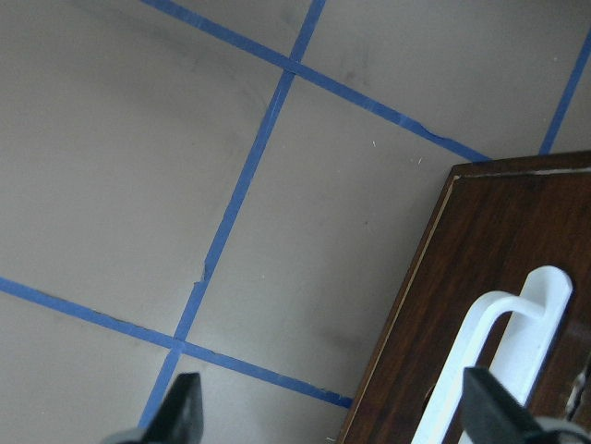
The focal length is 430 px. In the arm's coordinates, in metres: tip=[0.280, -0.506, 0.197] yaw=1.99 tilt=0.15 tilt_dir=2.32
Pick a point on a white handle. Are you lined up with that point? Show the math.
White handle: at (540, 304)
Going straight down, the gripper lands at: (279, 282)
Offset right in the picture ~ 0.115 m
Offset up in the picture ~ 0.015 m (as if seen from straight overhead; perspective puts the point's pixel below the landing spot)
Picture right, in the arm's axes = (cos(yaw), sin(yaw)) = (cos(1.99), sin(1.99)) = (-0.407, 0.913)
Picture up, in the arm's axes = (-sin(yaw), cos(yaw)) = (-0.913, -0.407)
Move = offset right * picture right + offset up * picture up = 0.115 * (-0.407, 0.913) + 0.015 * (-0.913, -0.407) = (-0.060, 0.099) m
Goal = tip + move = (0.280, -0.506) + (-0.060, 0.099) = (0.220, -0.407) m
Distance to move = sqrt((-0.060)**2 + 0.099**2) = 0.116 m
Lined up (within 0.02 m)? 0.116 >= 0.02, so no
